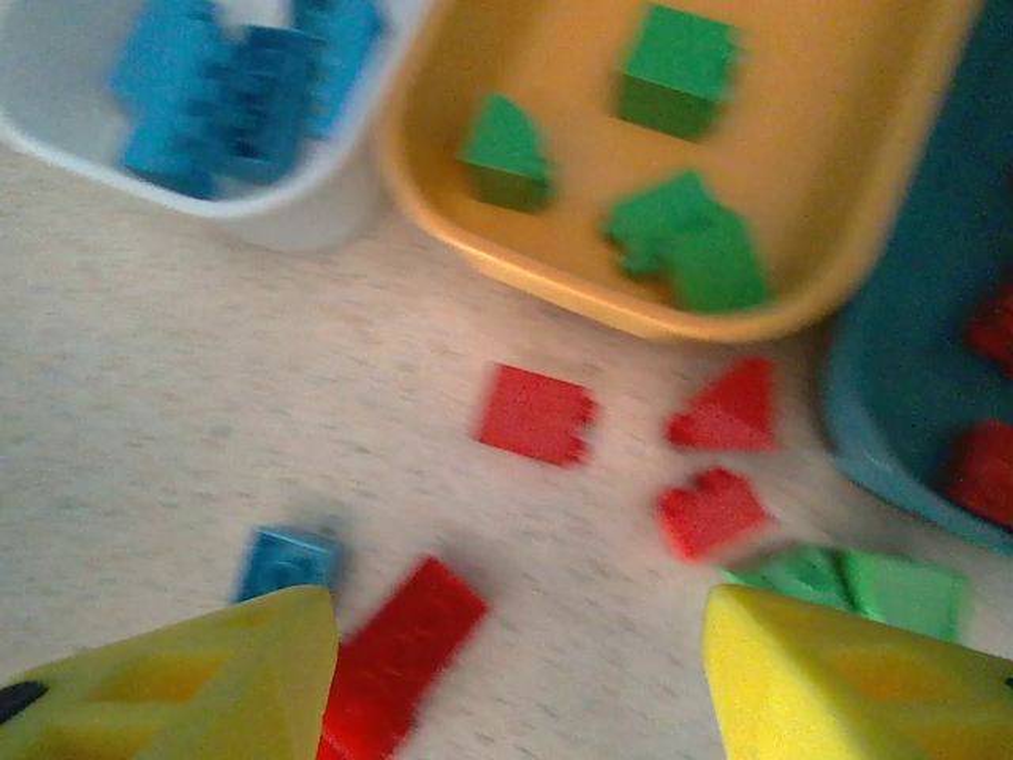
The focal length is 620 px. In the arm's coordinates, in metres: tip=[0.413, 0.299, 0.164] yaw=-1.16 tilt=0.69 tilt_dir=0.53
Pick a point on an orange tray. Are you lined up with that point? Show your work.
Orange tray: at (823, 176)
Where the gripper would land if lowered straight down: (557, 563)
Offset right in the image ≈ 0.110 m
Offset up in the image ≈ 0.145 m
Image right, in the arm's axes = (cos(yaw), sin(yaw)) = (cos(-1.16), sin(-1.16)) = (0.399, -0.917)
Image up, in the arm's axes = (-sin(yaw), cos(yaw)) = (0.917, 0.399)
Move = offset right × image right + offset up × image up = 0.110 × (0.399, -0.917) + 0.145 × (0.917, 0.399) = (0.177, -0.043) m
Target = tip + move = (0.413, 0.299) + (0.177, -0.043) = (0.590, 0.256) m
Length of the move = √(0.177² + (-0.043)²) = 0.182 m
Lined up (within 0.02 m)? 0.182 ≥ 0.02, so no
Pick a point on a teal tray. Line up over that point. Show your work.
Teal tray: at (902, 382)
Where the gripper would land if lowered straight down: (557, 563)
Offset right in the image ≈ 0.134 m
Offset up in the image ≈ 0.065 m
Image right, in the arm's axes = (cos(yaw), sin(yaw)) = (cos(-1.16), sin(-1.16)) = (0.399, -0.917)
Image up, in the arm's axes = (-sin(yaw), cos(yaw)) = (0.917, 0.399)
Move = offset right × image right + offset up × image up = 0.134 × (0.399, -0.917) + 0.065 × (0.917, 0.399) = (0.113, -0.097) m
Target = tip + move = (0.413, 0.299) + (0.113, -0.097) = (0.526, 0.202) m
Length of the move = √(0.113² + (-0.097)²) = 0.149 m
Already lined up (within 0.02 m)? 0.149 ≥ 0.02, so no
